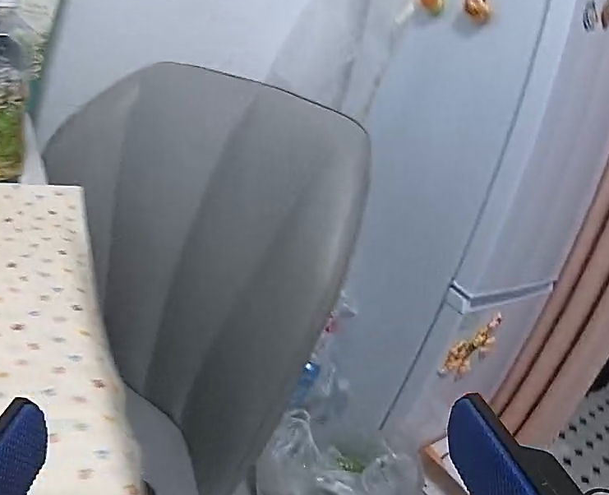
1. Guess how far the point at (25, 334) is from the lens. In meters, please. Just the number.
0.321
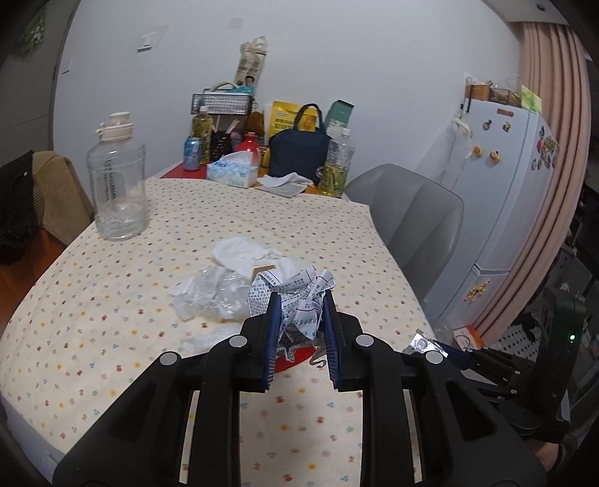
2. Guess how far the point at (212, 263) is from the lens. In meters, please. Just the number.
0.350
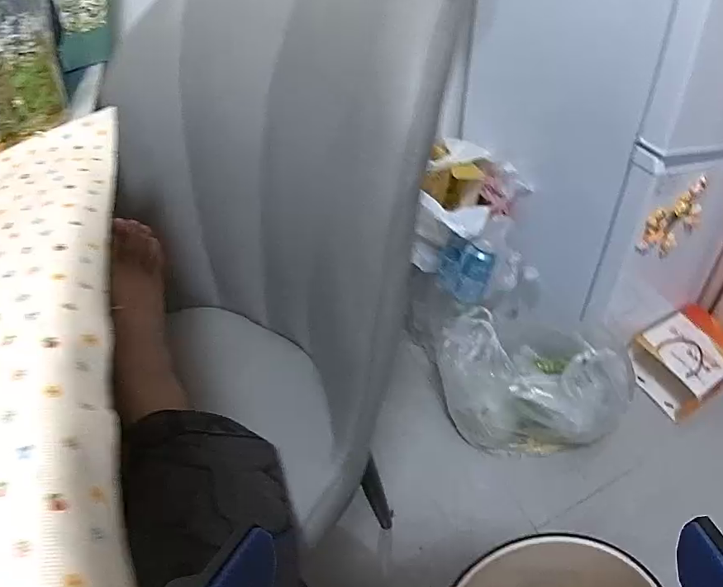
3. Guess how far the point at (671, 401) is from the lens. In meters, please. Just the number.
0.973
